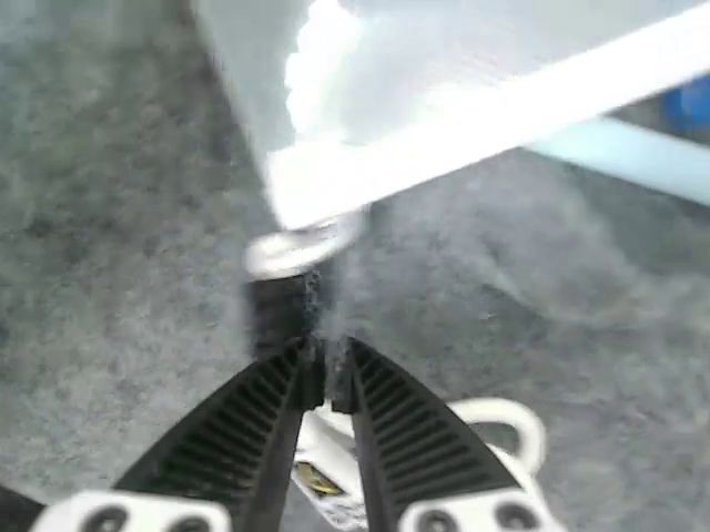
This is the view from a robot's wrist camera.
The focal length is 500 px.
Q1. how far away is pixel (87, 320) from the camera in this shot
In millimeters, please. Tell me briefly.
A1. Somewhere near 144 mm.

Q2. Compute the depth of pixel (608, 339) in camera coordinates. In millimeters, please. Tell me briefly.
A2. Approximately 135 mm.

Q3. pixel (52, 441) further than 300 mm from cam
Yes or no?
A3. no

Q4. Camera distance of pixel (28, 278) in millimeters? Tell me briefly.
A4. Estimated at 142 mm.

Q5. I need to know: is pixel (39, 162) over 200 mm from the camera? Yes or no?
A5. no

